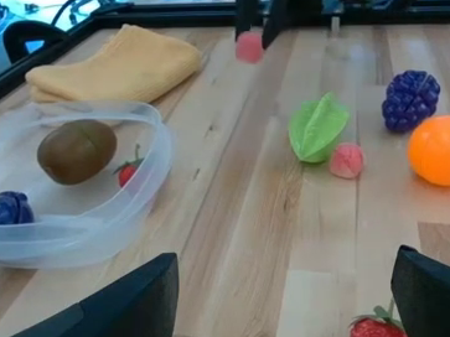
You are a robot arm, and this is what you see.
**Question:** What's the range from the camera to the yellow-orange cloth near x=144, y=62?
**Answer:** 49.5 cm.

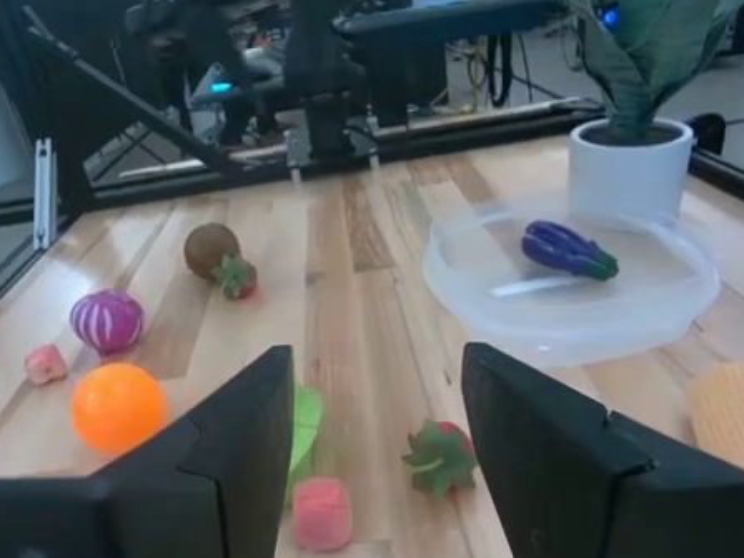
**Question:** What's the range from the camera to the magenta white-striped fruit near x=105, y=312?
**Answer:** 40.8 cm.

